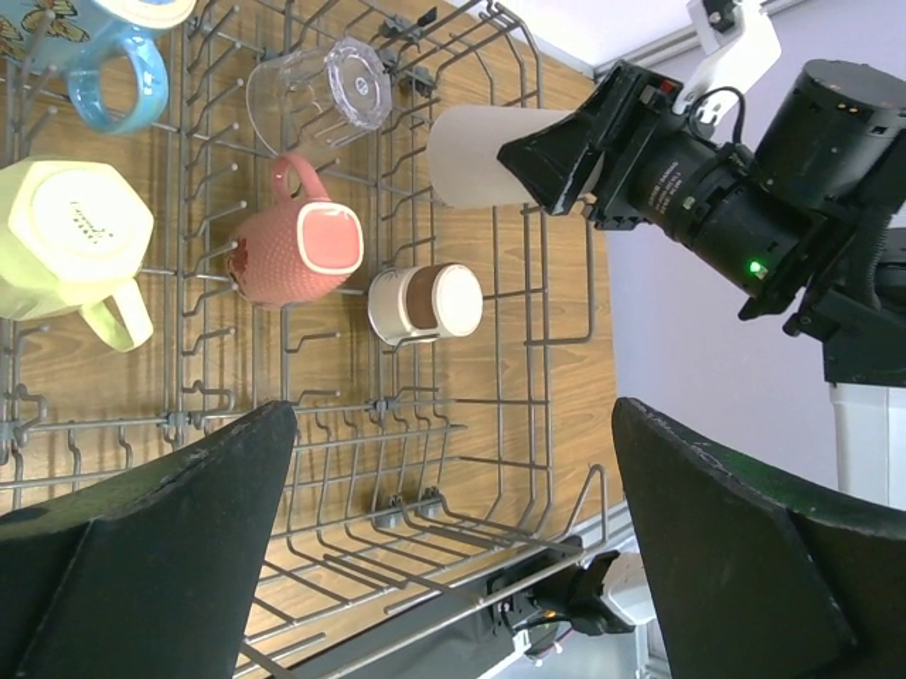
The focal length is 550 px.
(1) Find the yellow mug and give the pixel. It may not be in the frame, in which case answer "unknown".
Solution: column 64, row 234
